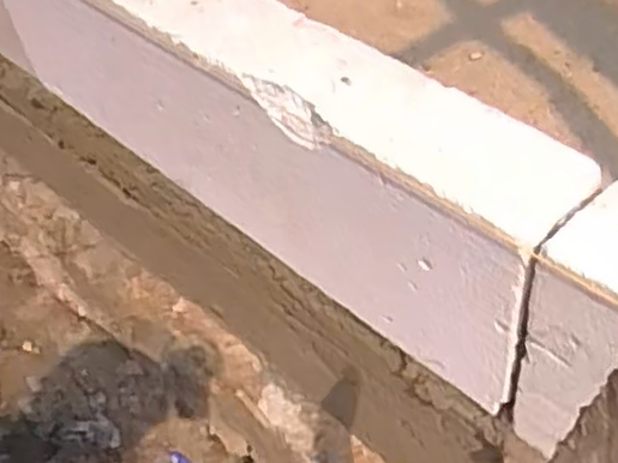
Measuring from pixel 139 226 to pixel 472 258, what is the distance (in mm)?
527

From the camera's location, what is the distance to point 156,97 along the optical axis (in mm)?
668

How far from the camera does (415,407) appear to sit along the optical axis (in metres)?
0.64

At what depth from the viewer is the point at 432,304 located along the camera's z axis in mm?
527

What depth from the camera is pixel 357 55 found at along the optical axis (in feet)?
1.72

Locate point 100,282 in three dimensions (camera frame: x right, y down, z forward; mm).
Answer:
(-262, 64, 1010)

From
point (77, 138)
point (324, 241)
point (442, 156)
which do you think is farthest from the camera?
point (77, 138)

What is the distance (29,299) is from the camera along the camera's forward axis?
1.59 meters

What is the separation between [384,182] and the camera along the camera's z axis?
0.47 metres

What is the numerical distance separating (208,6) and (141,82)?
11.6 centimetres

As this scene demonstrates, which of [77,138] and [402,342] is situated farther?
[77,138]

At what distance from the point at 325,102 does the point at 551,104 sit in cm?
37.1

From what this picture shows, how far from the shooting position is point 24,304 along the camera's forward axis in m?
1.60

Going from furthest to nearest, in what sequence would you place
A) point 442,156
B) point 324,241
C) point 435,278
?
point 324,241
point 435,278
point 442,156

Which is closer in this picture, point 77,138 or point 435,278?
point 435,278

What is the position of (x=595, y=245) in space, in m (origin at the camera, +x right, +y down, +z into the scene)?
(0.142, 0.007, 0.396)

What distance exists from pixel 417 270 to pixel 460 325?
0.152 ft

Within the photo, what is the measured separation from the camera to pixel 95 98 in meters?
0.80

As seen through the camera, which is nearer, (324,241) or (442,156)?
(442,156)

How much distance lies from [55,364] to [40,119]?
0.70m

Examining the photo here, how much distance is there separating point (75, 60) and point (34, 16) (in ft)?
0.20

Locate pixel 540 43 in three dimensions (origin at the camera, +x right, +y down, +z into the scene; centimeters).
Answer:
(24.6, -20.0, 85.1)

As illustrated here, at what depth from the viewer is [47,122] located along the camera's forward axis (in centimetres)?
92.9
